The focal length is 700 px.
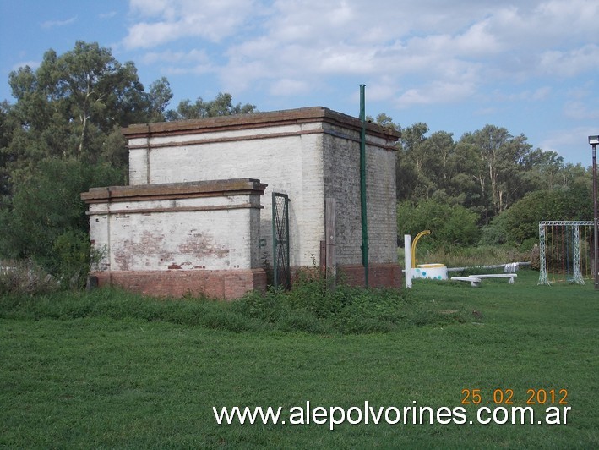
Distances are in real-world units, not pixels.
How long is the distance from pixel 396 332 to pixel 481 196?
205ft

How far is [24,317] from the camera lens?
496 inches

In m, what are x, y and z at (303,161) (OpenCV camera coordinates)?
(0.10, -1.48, 16.44)

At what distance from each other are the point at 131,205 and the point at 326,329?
554cm

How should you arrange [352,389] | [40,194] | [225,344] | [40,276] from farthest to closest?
[40,194] > [40,276] > [225,344] > [352,389]

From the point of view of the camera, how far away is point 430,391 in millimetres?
8181

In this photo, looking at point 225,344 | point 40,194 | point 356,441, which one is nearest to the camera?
point 356,441

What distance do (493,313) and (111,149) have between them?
114 feet

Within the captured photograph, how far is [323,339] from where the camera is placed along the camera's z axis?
12.1 meters

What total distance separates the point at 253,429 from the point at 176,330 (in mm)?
5694

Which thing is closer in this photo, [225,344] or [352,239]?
[225,344]

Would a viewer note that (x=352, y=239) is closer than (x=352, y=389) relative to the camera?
No

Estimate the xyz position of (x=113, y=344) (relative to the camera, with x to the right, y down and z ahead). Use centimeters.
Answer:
(-276, 177, 1039)

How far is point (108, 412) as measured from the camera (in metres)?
7.11

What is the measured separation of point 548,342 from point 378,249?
7.31m

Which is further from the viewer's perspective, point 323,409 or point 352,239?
point 352,239

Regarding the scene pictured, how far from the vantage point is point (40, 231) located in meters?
16.5

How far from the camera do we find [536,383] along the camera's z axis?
870cm

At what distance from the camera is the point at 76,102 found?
49.4 meters

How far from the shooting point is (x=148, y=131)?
1787 cm

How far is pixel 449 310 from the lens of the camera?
1546 cm

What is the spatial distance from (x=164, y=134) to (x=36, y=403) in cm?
1132

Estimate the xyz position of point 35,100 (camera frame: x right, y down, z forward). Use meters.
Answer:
(-18.23, -8.59, 48.30)
